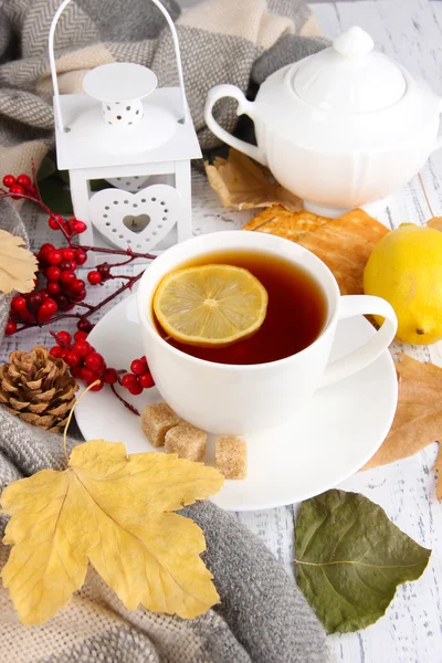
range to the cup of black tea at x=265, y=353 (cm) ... 58
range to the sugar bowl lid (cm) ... 70
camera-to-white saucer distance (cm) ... 59
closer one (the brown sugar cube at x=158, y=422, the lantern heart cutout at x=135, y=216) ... brown sugar cube
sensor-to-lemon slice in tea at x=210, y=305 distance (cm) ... 59
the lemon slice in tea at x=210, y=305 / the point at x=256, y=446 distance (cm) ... 7
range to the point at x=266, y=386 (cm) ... 55
